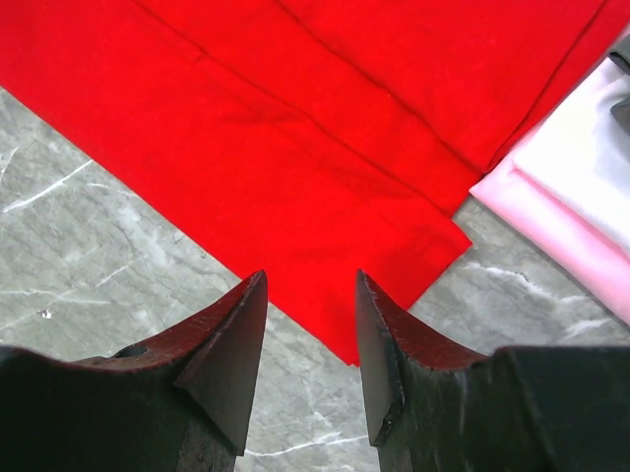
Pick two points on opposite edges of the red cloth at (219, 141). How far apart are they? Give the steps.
Physical span: about 10.0 cm
Edge pixels: (162, 213), (260, 91)
Span in pixels = sqrt((260 - 162)^2 + (213 - 91)^2) = 156 px
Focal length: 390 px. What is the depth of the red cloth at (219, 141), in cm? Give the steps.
Distance from the camera = focal length * physical span / span in pixels = 390 * 10.0 / 156 = 25.0 cm
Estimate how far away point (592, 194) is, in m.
0.170
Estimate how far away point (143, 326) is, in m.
0.263
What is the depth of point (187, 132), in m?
0.241
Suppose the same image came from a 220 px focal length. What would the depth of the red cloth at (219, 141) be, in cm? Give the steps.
Distance from the camera = focal length * physical span / span in pixels = 220 * 10.0 / 156 = 14.1 cm
